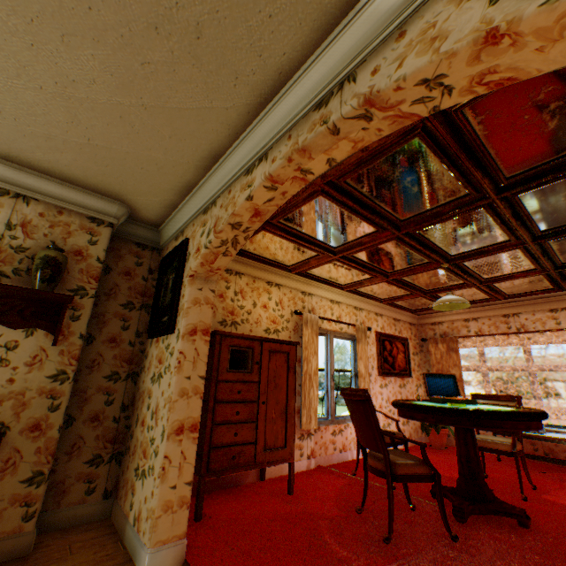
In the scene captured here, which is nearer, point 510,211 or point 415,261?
point 510,211

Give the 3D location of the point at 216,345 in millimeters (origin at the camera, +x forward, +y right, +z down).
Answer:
(3289, -776, 725)

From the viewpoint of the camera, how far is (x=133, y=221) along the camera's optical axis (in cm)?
353

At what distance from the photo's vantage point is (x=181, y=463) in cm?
235

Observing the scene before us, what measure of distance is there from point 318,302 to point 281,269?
123cm

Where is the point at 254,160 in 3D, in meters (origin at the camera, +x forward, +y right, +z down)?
(2.17, -0.22, -0.94)

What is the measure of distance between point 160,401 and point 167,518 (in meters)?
0.87

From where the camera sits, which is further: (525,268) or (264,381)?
(525,268)

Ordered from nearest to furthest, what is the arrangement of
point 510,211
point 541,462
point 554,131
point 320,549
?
point 554,131, point 320,549, point 510,211, point 541,462

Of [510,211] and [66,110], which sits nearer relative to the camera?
[66,110]

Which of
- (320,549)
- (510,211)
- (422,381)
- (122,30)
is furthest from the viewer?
(422,381)

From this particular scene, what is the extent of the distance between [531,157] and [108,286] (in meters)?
4.33

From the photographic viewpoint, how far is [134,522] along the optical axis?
2395 mm

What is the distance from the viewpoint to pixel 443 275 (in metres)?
4.91

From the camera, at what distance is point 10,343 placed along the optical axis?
2.44m

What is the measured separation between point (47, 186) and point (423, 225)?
13.1ft

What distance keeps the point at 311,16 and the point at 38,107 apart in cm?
203

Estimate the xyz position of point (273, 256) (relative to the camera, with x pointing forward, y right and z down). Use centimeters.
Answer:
(440, -14, -42)

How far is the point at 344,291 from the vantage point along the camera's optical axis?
5.99 meters

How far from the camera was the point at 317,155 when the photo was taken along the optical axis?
1.82 meters

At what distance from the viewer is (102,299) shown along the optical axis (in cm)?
323

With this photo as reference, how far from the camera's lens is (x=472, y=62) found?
1108 mm

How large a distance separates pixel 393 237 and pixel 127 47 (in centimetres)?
318
